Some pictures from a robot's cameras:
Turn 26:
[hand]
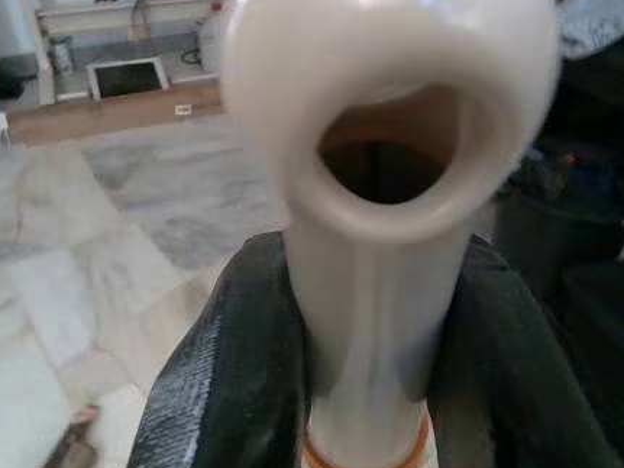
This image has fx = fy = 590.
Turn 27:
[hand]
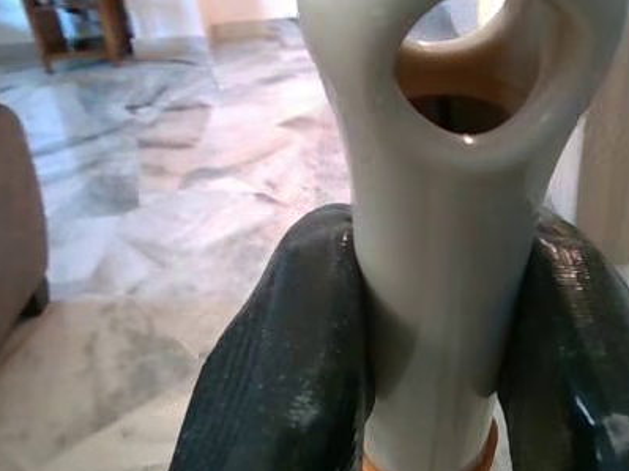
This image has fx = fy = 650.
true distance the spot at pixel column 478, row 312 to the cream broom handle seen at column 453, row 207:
0.6 inches.
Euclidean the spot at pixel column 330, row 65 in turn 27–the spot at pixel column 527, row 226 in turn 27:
1.0 inches.
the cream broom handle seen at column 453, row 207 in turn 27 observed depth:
2.5 inches.
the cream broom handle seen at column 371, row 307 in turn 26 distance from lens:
2.7 inches.
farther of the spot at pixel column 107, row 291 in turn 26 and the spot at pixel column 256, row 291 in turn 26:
The spot at pixel column 107, row 291 in turn 26.
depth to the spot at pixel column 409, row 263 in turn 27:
2.8 inches.
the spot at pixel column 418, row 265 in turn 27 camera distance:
2.8 inches.
